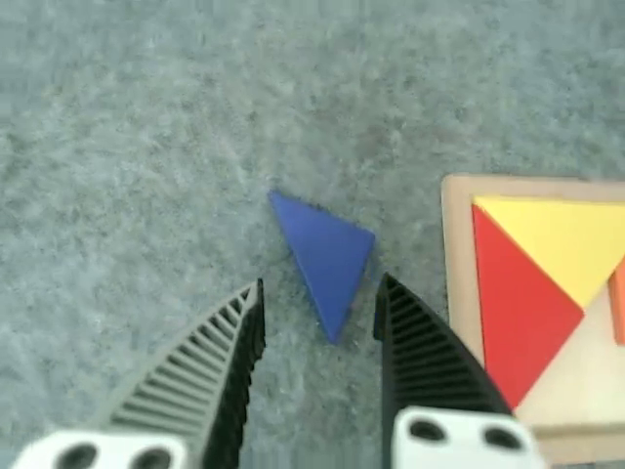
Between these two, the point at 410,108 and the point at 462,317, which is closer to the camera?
the point at 462,317

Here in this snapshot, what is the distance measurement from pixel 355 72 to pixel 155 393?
0.567ft

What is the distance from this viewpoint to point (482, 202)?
0.645ft

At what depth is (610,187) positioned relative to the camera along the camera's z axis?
210mm

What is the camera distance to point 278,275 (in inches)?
7.17

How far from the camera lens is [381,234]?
0.194 m

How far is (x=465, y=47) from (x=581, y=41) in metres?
0.070

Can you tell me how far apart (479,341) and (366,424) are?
0.189 feet

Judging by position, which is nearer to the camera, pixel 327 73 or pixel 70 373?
pixel 70 373

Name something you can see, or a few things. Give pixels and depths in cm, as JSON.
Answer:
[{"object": "blue triangle", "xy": [326, 256], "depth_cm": 17.7}, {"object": "square wooden tray", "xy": [456, 273], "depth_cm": 19.0}]

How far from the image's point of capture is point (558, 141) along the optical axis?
0.221 m

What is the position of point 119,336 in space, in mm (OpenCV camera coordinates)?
(-72, 38, 167)

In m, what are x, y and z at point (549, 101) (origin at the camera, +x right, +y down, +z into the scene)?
(0.121, -0.069, 0.225)

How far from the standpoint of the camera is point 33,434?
155mm

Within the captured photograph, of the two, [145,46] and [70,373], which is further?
[145,46]

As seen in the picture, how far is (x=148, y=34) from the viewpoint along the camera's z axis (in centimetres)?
19.6

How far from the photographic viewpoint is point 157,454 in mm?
71

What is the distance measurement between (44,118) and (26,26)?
1.72 inches
